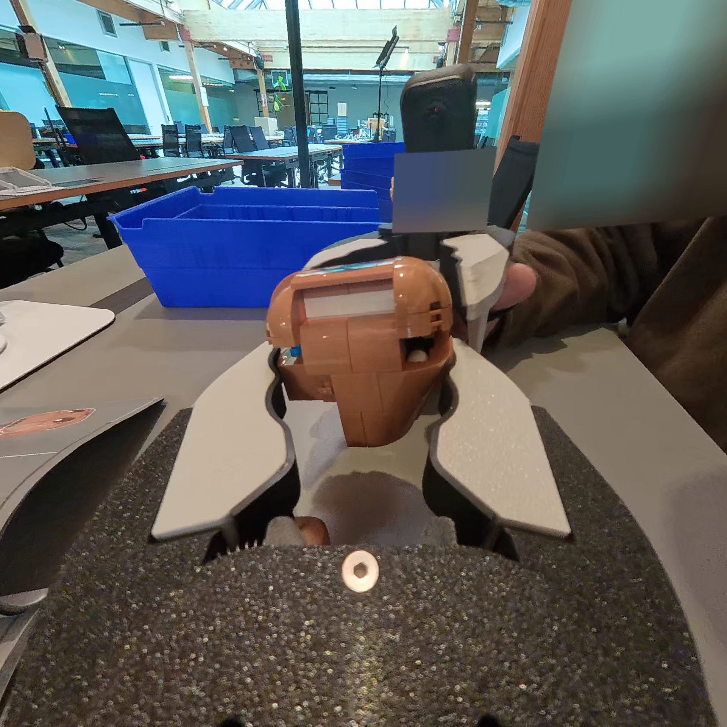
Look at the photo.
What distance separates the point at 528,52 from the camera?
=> 1.252 meters.
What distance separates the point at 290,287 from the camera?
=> 0.091 meters.
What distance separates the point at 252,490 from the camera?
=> 0.066 meters.
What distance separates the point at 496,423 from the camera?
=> 0.084 meters.
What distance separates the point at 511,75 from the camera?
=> 4.944 meters.
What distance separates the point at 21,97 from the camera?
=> 4.357 meters.
